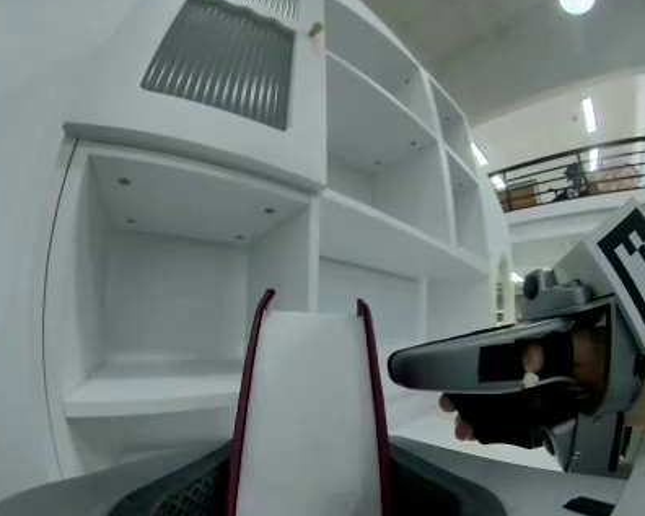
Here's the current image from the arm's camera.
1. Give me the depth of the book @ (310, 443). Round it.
6 centimeters
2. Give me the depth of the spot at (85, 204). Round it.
19 centimeters
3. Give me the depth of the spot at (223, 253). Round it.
47 centimeters
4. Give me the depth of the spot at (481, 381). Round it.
11 centimeters
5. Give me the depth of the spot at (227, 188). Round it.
28 centimeters
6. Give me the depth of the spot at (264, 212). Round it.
35 centimeters
